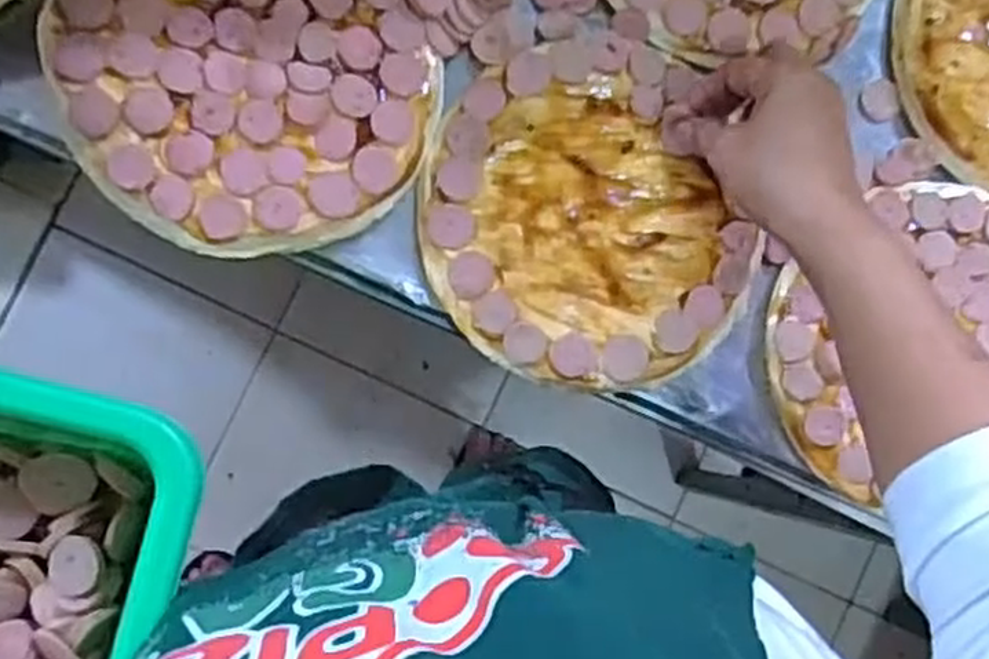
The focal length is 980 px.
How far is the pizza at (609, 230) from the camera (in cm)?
55.7
